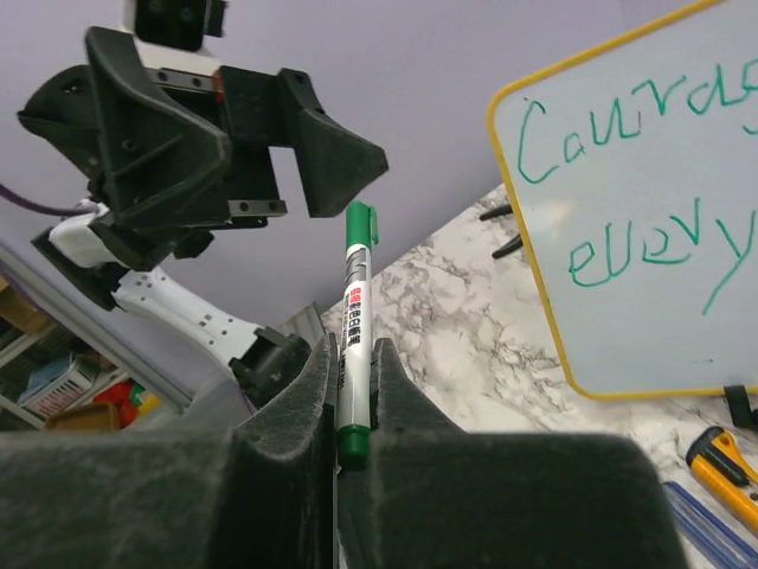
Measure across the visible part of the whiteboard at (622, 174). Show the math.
True size ≈ 28.1 cm
Edges: (622, 36), (622, 396)
Size in the image = 396 - 36 = 360 px
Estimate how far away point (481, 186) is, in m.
0.860
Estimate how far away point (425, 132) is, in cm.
78.8
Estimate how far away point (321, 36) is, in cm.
68.1
